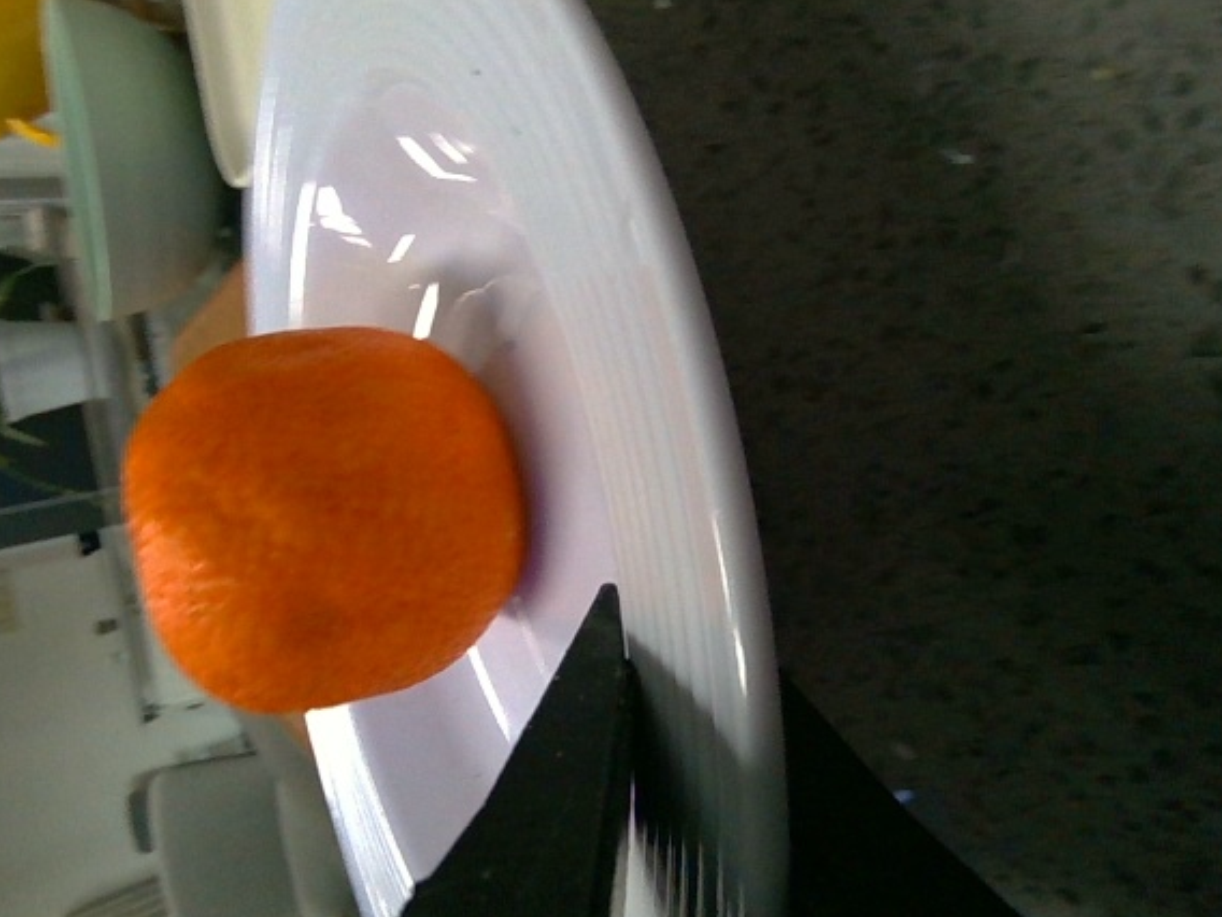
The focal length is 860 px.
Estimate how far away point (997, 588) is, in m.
0.099
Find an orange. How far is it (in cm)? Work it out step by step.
Pixel: (323, 491)
Edges: (136, 555), (516, 471)
Size in pixels = sqrt((516 - 136)^2 + (555 - 471)^2) = 389 px
True size ≈ 6.3 cm
Depth = focal length * true size / size in pixels = 860 * 6.3 / 389 = 13.9 cm
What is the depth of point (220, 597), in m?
0.128
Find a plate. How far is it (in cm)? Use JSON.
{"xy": [459, 188], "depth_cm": 14.9}
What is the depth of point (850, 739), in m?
0.120
